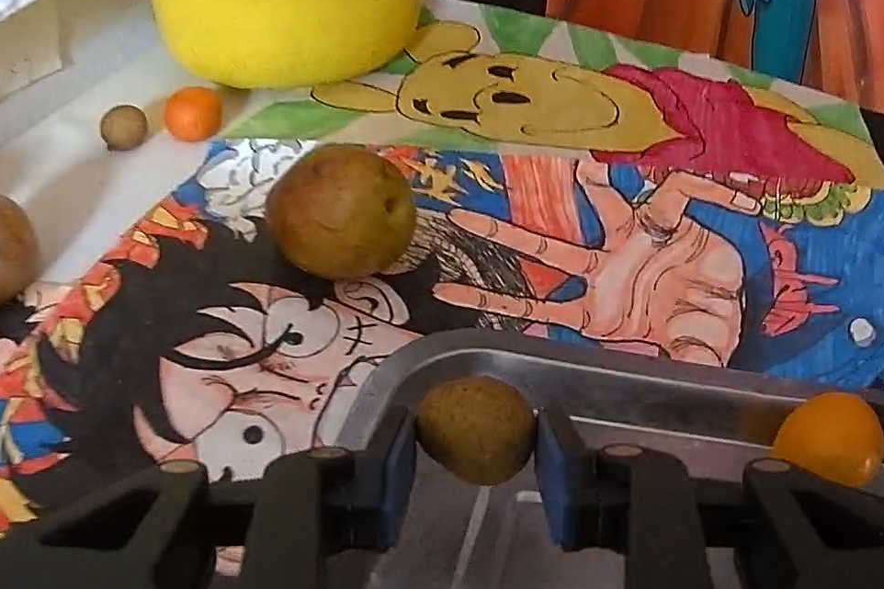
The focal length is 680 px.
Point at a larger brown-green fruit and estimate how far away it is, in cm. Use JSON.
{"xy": [343, 211], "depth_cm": 24.0}
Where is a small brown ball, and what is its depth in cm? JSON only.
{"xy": [122, 127], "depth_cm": 33.5}
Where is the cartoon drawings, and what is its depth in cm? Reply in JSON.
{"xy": [653, 265], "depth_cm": 26.9}
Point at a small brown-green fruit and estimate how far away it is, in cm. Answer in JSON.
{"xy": [474, 430], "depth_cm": 14.2}
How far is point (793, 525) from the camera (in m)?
0.076
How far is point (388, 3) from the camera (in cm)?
37.6
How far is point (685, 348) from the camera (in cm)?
24.5
